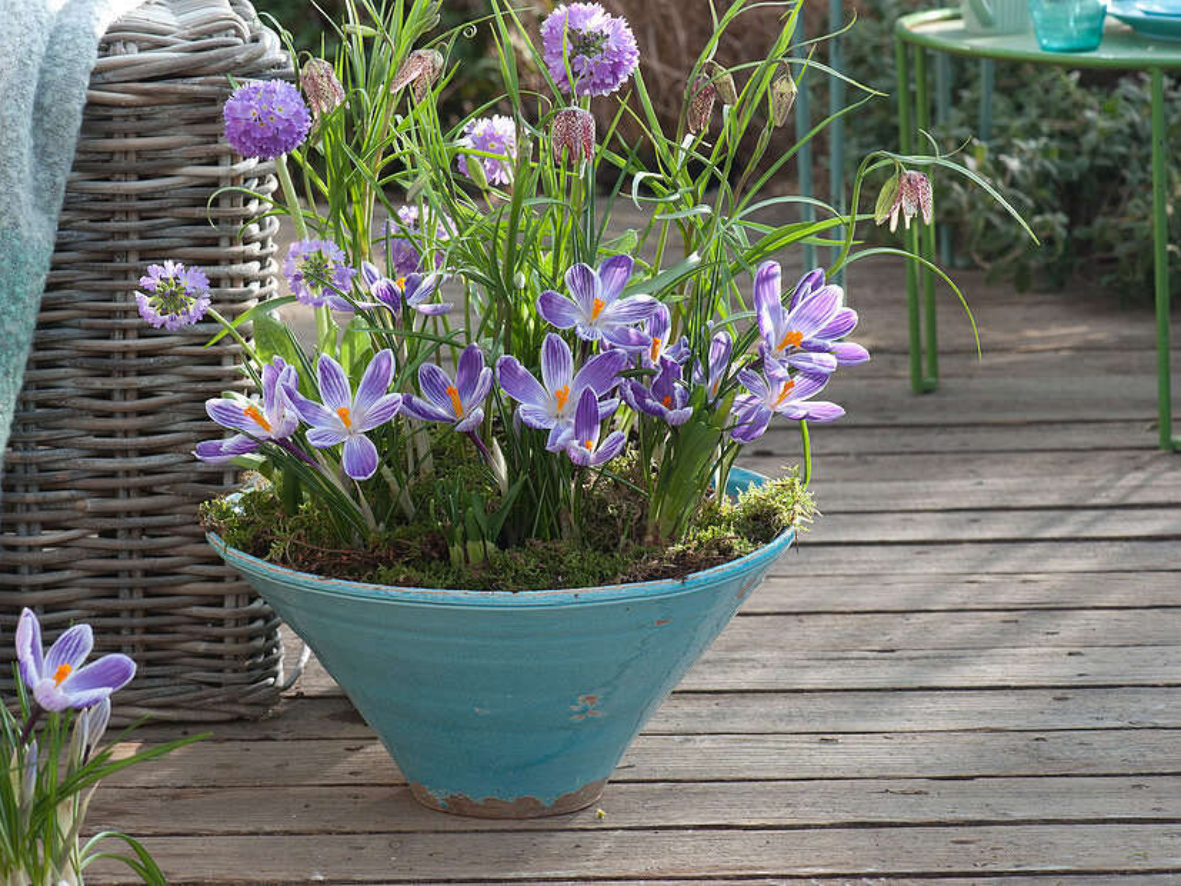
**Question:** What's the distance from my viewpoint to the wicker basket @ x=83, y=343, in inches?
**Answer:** 63.1in

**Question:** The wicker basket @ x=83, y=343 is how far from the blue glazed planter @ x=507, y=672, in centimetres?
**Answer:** 35.7cm

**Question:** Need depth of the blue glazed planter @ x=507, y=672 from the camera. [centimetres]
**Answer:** 146.8cm

